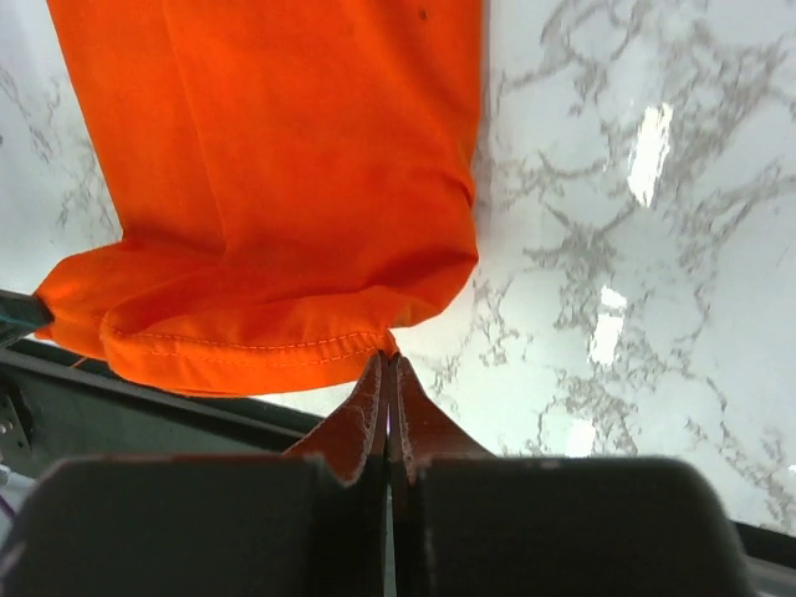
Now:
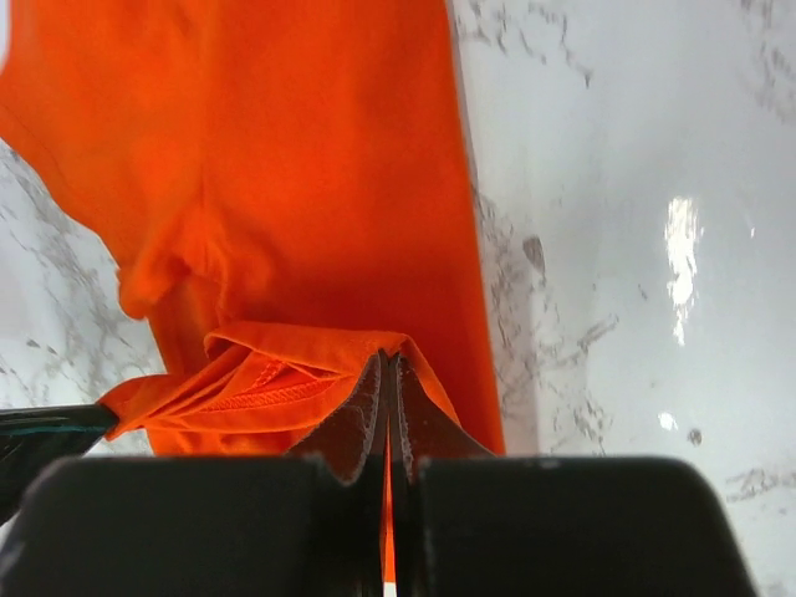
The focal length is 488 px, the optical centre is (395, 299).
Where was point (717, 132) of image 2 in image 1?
out of view
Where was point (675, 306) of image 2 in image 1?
out of view
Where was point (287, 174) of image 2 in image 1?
out of view
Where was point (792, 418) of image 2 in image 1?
out of view
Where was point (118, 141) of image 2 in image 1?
out of view
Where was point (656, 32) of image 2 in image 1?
out of view
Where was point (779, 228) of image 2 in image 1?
out of view
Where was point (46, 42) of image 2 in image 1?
out of view
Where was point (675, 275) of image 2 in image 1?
out of view
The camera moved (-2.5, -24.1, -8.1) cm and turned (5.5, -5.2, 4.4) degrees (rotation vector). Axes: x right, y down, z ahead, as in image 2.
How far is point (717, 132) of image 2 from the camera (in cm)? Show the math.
Match in image 1: out of view, so can't triangulate
Estimated depth: about 15.0 cm
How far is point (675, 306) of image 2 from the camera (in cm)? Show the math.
Match in image 1: out of view, so can't triangulate
Estimated depth: about 17.3 cm
